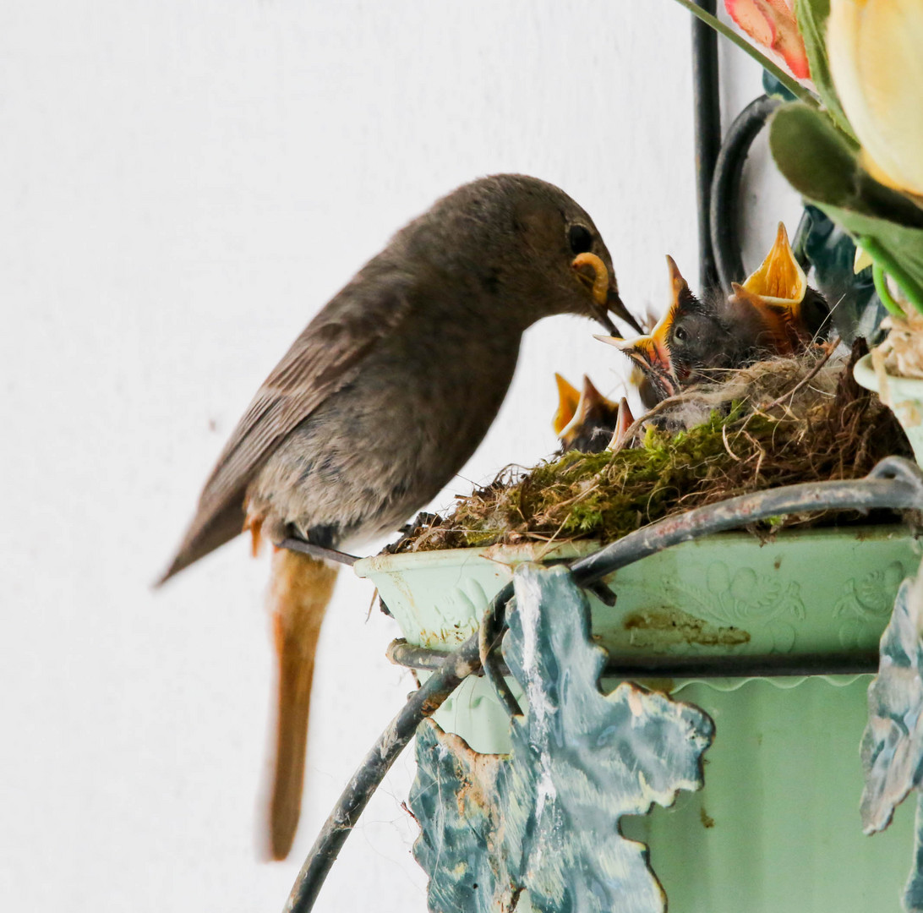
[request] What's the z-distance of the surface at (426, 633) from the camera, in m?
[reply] 0.223 metres, roughly.
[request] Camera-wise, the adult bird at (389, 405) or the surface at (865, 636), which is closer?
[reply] Pretty sure it's the surface at (865, 636).
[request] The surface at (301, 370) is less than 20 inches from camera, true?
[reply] Yes
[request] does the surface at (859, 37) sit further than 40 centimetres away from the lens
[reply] No
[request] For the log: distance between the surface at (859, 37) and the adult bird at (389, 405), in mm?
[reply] It's about 148 millimetres.
